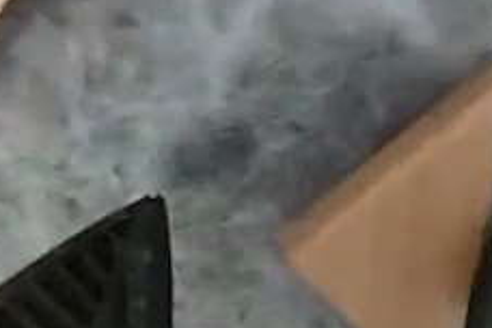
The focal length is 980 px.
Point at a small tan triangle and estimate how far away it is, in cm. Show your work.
Pixel: (411, 219)
Endpoints: (319, 200), (486, 231)
Size in pixels = √((486 − 319)² + (231 − 200)²) = 170 px
True size ≈ 2.1 cm
Distance from the camera = focal length × true size / size in pixels = 980 × 2.1 / 170 = 12.1 cm
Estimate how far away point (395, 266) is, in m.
0.125
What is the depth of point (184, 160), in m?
0.124
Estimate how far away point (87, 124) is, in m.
0.122
